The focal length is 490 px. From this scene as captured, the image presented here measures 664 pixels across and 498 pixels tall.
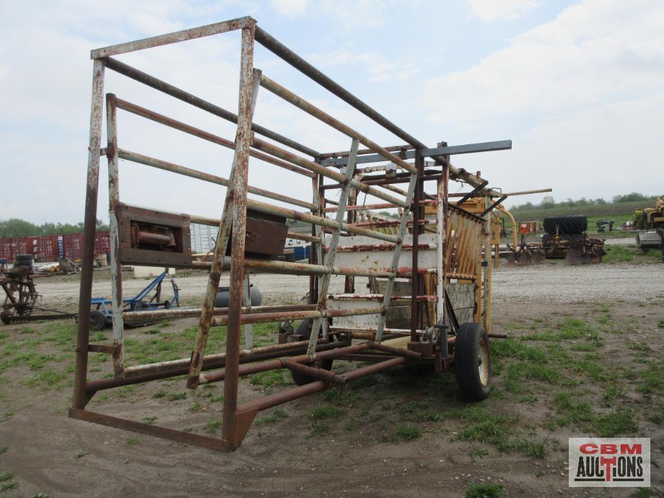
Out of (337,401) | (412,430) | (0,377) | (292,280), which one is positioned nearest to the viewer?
(412,430)

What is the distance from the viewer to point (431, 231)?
6.38m

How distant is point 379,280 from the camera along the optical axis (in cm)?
663

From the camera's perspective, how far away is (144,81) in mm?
3348

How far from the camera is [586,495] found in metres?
3.28

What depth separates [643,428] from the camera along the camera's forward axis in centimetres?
414

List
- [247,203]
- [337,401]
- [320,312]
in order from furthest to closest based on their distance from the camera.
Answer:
[337,401], [320,312], [247,203]

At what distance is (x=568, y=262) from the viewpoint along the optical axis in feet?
70.6

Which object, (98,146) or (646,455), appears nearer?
(98,146)

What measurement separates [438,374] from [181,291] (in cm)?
1430

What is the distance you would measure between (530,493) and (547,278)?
14.7 meters

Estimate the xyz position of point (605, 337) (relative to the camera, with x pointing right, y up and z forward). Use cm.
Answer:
(398, -129, 713)

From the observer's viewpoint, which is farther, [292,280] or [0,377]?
[292,280]

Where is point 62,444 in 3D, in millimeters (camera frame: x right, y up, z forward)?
(-2546, -1848, 4629)

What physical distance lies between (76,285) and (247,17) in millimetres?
26699

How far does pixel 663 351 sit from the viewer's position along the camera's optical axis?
20.2 ft

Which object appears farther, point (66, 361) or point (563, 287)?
point (563, 287)

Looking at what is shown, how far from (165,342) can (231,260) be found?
7.29 metres

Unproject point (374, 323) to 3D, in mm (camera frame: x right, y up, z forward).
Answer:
(448, -792, 5211)

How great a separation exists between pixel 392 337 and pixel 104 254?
33608 mm

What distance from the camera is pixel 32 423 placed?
523 cm

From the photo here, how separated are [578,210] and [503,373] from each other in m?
62.2

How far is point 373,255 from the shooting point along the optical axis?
537cm
